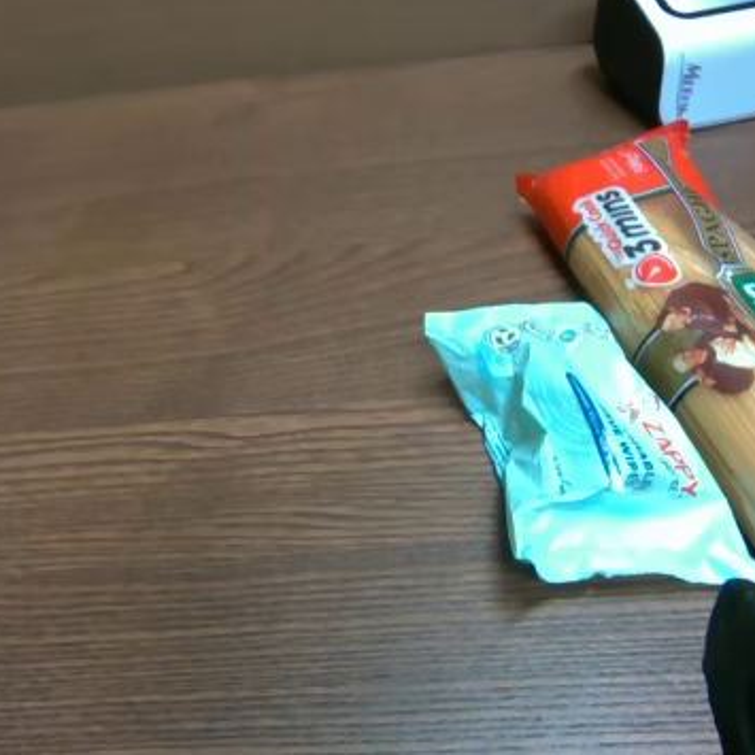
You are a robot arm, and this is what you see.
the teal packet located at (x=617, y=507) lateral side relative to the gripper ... right
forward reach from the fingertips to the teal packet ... 4.7 inches
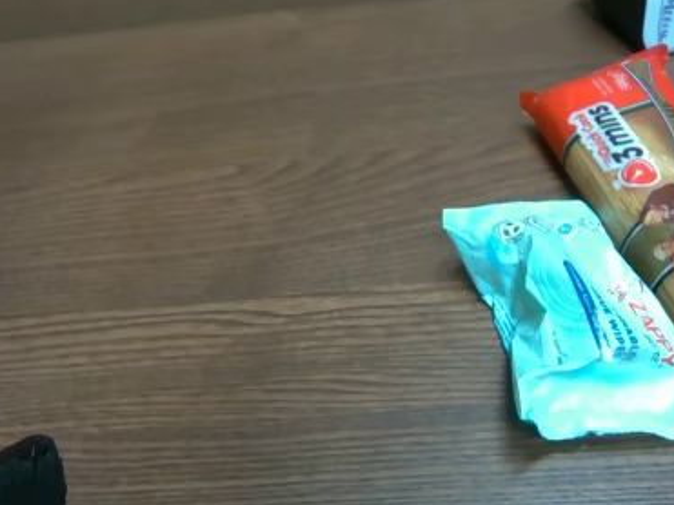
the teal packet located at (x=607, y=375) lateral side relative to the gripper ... right
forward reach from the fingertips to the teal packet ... 4.7 inches
